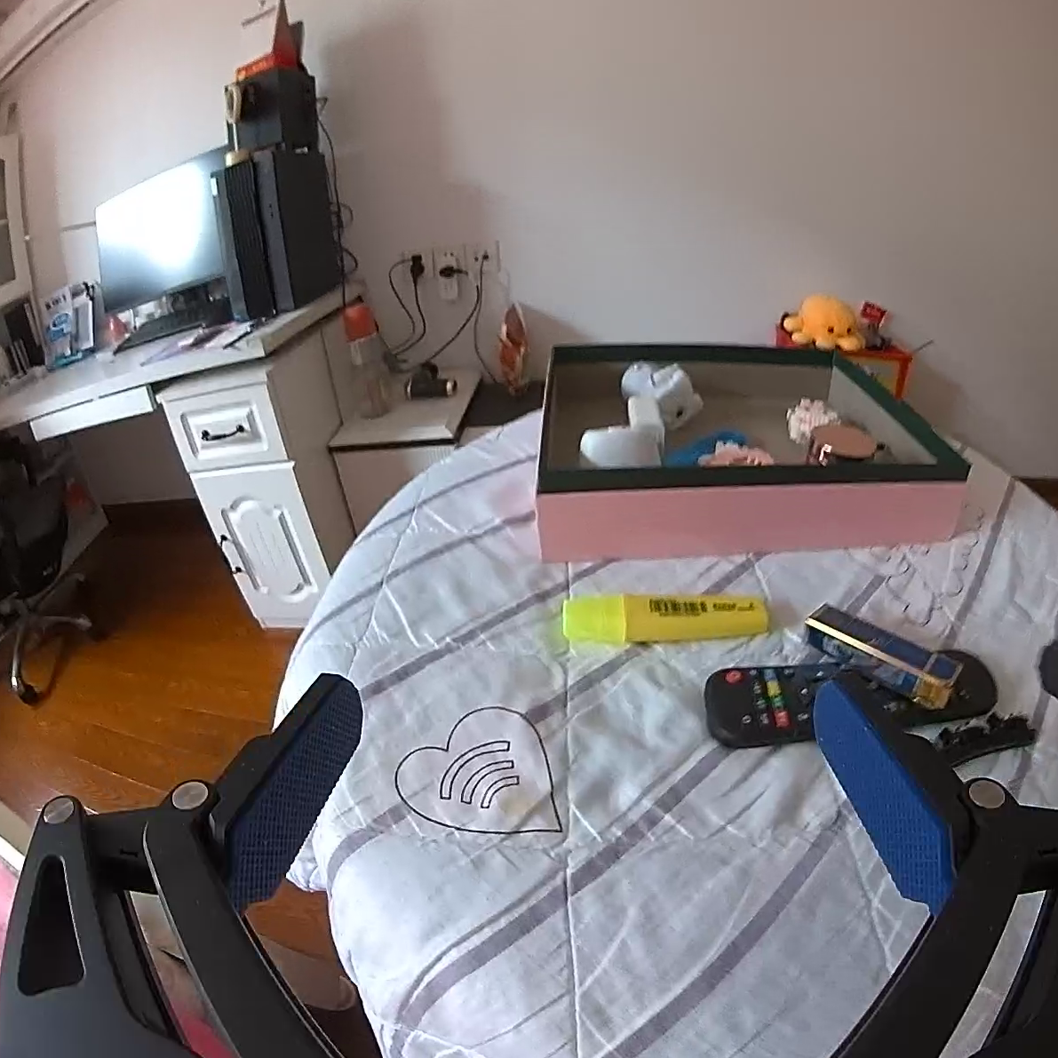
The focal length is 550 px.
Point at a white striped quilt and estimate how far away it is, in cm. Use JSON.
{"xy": [641, 867], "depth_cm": 16.5}
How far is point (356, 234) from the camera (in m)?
1.182
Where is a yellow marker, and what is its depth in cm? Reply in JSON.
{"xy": [665, 616], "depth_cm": 25.7}
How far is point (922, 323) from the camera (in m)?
1.321
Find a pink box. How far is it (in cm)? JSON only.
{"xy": [747, 518], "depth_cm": 30.3}
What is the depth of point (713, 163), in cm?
111.0
